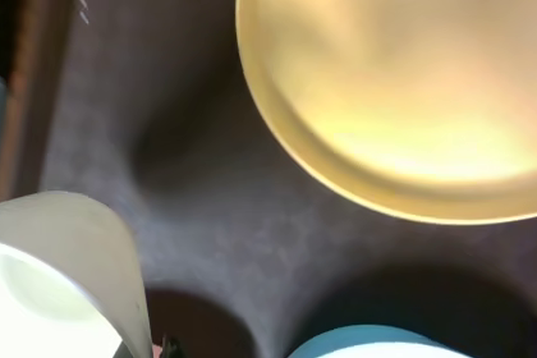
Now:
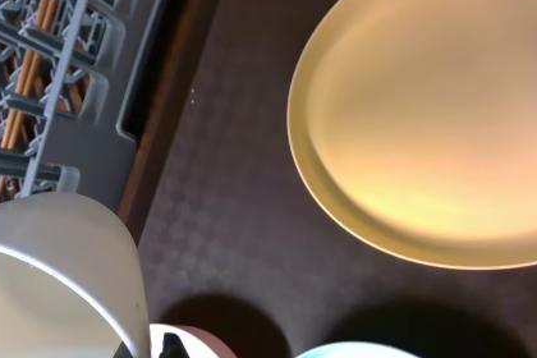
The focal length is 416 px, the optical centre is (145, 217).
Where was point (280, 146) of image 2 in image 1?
[222, 75]
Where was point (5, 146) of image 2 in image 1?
out of view
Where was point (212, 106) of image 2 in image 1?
[116, 22]
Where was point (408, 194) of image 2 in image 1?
[397, 130]
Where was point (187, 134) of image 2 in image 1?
[83, 67]
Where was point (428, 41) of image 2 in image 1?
out of view
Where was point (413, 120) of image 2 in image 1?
[401, 27]
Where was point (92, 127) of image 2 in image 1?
out of view
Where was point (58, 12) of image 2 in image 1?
out of view
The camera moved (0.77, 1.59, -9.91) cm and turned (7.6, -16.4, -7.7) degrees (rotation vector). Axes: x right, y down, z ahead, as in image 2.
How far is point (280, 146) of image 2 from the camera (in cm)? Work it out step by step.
Same point in image 1: (222, 75)
Lens distortion: small
Corrected for the turn = (222, 75) rotated by (-7.6, 16.4, 7.7) degrees = (367, 143)
Disparity in x = 367 - 280 = 87 px
Pixels from centre = 367 - 145 = 222 px
Depth = (focal length × move right - pixels from centre × move ahead) / disparity = (416 × 0.77 - 222 × (-9.91)) / 87 = (320.32 - (-2200.02)) / 87 = 2520.34 / 87 = 29.0 cm
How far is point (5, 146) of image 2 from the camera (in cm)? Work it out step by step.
Same point in image 1: out of view, so can't triangulate
Depth by eye ≈ 40.5 cm
